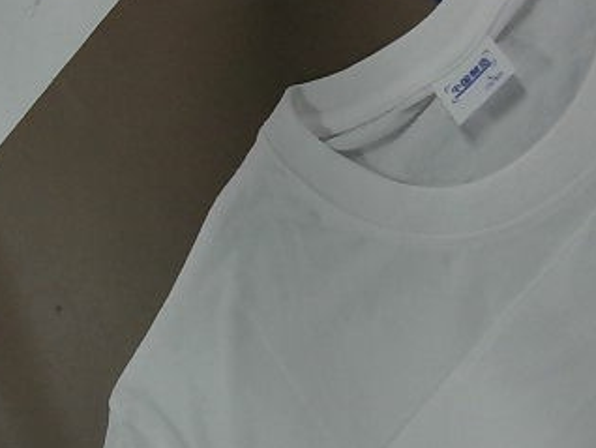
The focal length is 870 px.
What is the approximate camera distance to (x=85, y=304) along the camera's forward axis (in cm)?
47.7

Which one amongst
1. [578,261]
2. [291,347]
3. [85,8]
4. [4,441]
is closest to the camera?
[578,261]

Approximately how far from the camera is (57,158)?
497 millimetres

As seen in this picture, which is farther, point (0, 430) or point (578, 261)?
point (0, 430)

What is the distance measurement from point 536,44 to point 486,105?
0.099ft

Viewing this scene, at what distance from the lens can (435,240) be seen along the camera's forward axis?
35.7 cm

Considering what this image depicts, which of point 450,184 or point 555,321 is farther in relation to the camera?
point 450,184

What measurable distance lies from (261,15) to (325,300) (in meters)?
0.141

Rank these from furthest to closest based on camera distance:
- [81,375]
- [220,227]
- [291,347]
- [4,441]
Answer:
[4,441], [81,375], [220,227], [291,347]

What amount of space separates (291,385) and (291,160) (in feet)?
0.334

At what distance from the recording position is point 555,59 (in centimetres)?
33.5

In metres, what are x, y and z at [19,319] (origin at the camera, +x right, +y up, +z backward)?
(-0.165, -0.057, -0.509)

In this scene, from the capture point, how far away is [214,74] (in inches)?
17.01

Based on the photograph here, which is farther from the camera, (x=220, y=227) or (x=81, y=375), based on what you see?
(x=81, y=375)

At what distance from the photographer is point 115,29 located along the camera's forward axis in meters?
0.475

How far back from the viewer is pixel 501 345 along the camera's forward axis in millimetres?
340

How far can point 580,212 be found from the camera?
326 mm

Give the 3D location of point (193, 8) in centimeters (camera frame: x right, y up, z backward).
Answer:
(-5.4, 11.2, -44.2)

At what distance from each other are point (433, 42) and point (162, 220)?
6.69 inches

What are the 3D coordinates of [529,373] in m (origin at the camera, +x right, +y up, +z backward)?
(0.086, -0.056, -0.333)

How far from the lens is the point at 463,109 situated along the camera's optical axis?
0.347 m

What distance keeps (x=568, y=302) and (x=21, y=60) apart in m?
0.514

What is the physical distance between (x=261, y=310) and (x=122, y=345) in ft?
0.314
